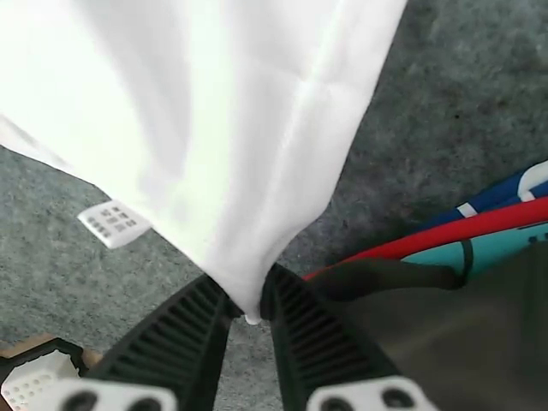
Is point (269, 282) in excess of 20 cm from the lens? No.
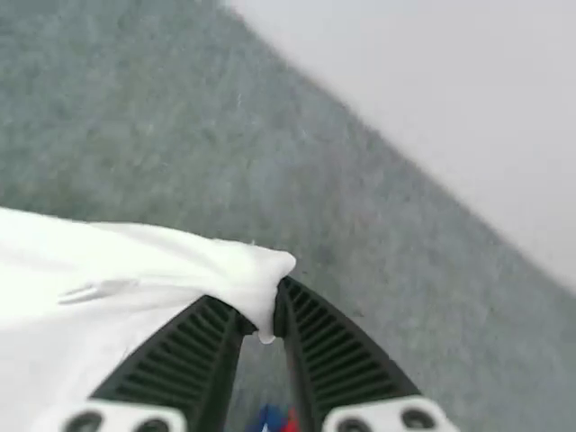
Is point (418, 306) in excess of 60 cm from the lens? No.
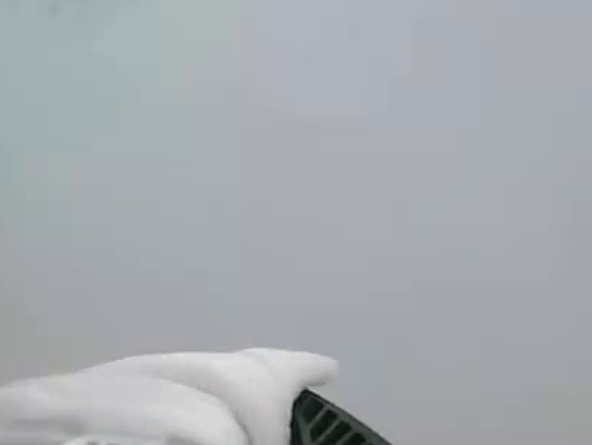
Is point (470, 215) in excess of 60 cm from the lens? No.
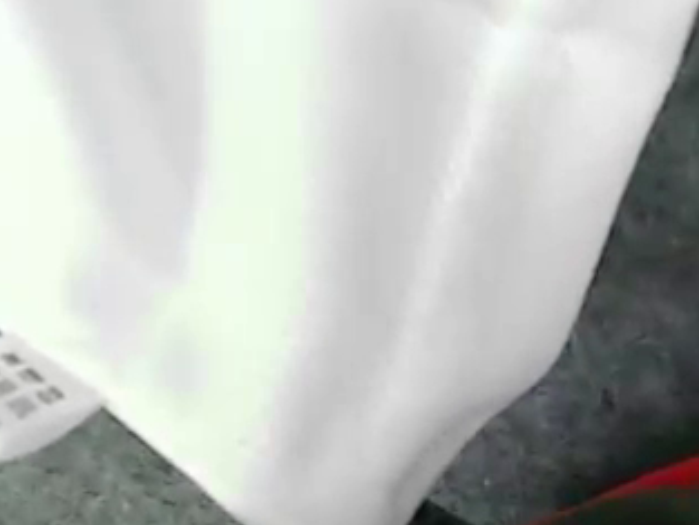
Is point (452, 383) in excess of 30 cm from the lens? No.
